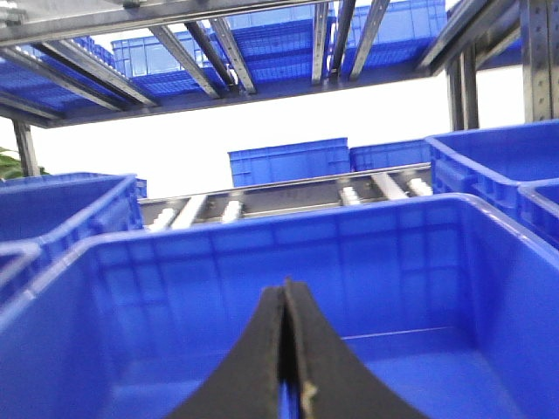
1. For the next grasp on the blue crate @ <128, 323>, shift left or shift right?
The blue crate @ <128, 323>? left.
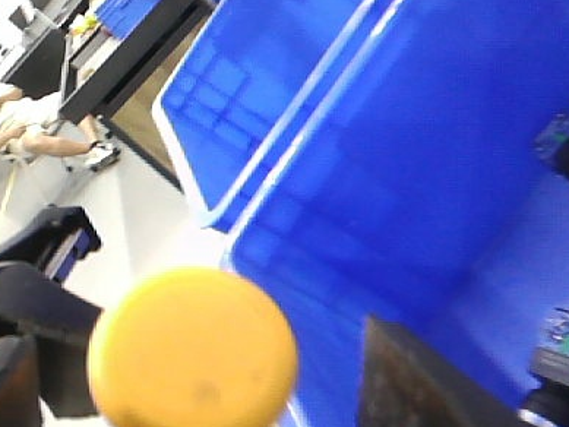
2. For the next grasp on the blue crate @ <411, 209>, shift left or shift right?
The blue crate @ <411, 209>? right.
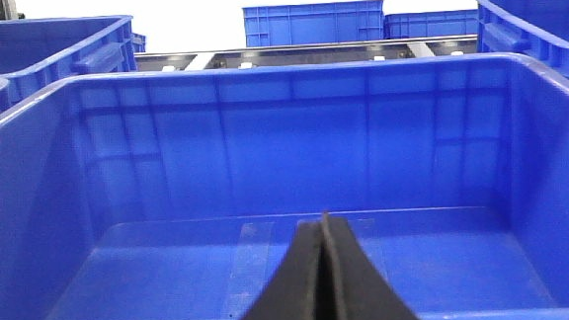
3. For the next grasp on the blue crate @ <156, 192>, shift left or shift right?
The blue crate @ <156, 192>? left.
